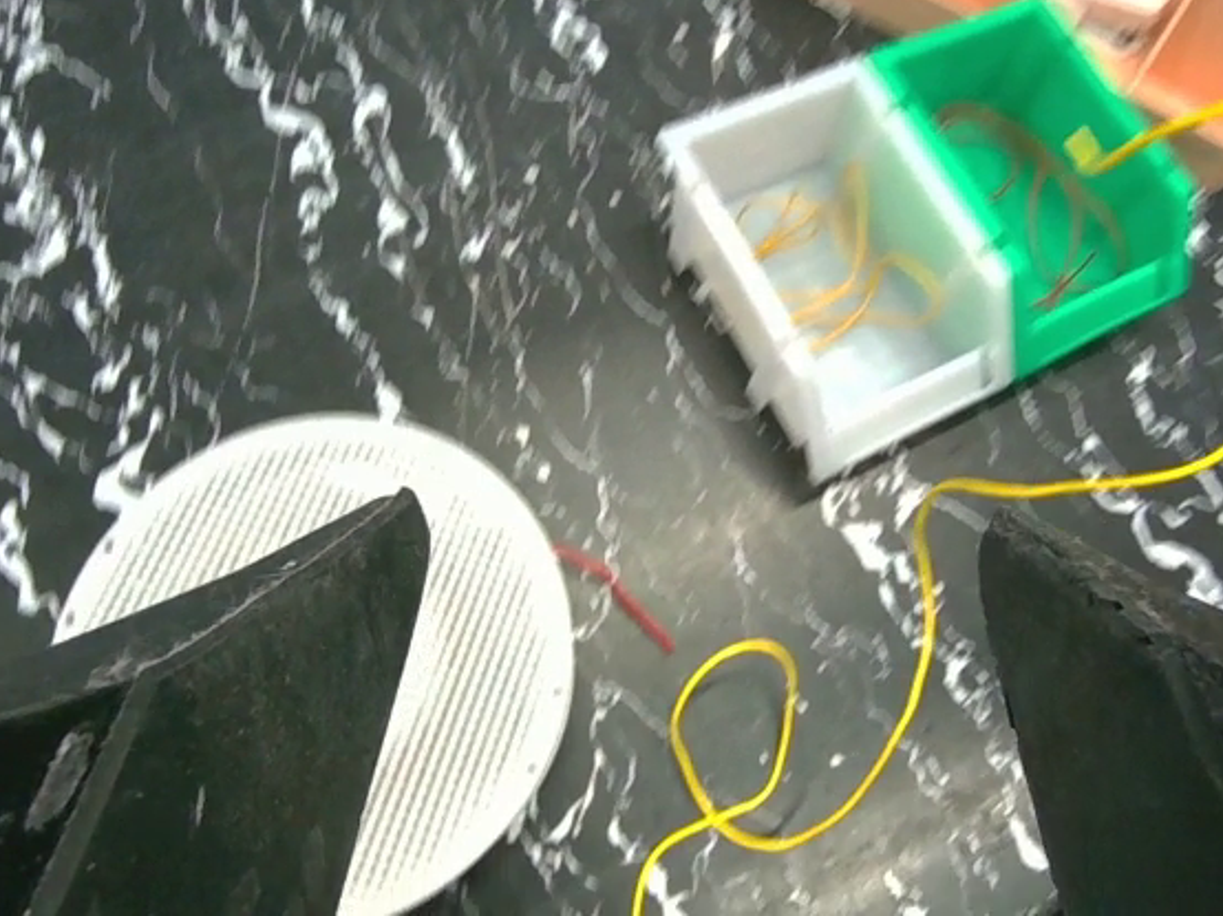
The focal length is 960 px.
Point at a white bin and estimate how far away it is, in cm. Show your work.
Position in the image: (815, 137)
Edge pixels: (743, 99), (930, 424)
Span in pixels = √((930 - 743)² + (424 - 99)²) = 375 px
Real span ≈ 18.7 cm
Depth = focal length × real span / span in pixels = 960 × 18.7 / 375 = 47.9 cm
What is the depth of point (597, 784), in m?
0.431
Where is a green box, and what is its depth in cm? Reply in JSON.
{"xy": [1005, 60], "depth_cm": 55.2}
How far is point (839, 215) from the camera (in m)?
0.545
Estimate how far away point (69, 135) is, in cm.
51.1
